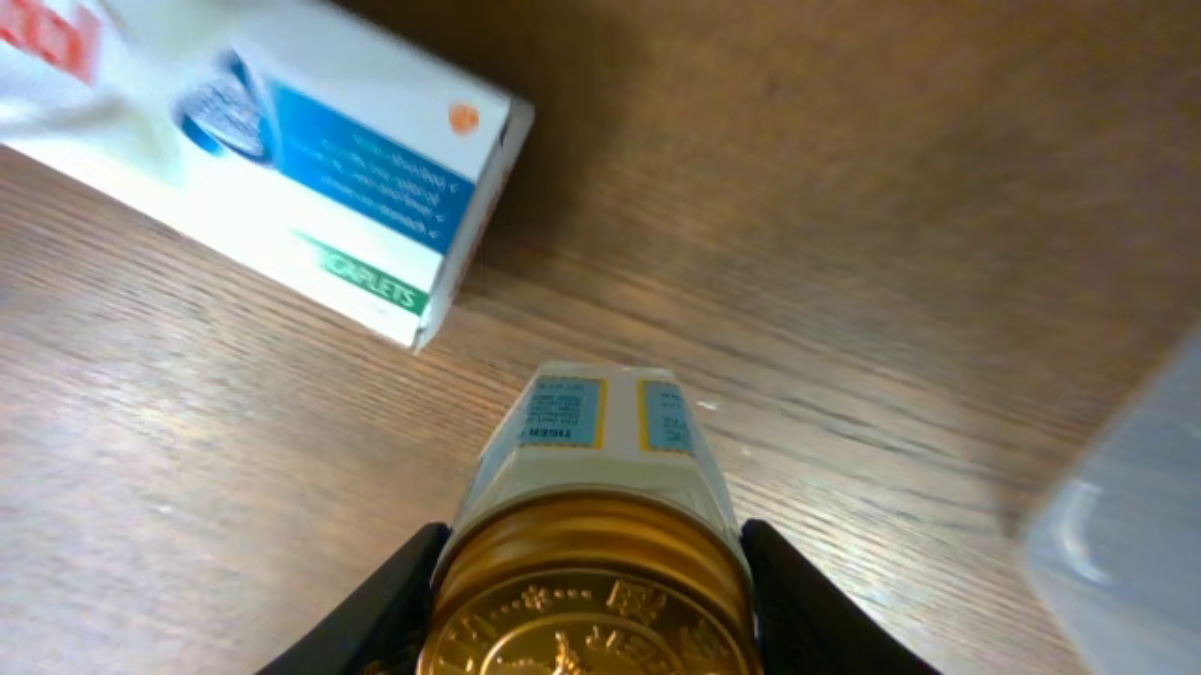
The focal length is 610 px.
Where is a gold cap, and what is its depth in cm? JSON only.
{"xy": [593, 587], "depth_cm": 7.1}
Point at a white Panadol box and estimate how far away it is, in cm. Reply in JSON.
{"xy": [248, 113], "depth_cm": 10.1}
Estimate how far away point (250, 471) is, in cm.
16.5
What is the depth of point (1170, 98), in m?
0.115
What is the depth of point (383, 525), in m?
0.169
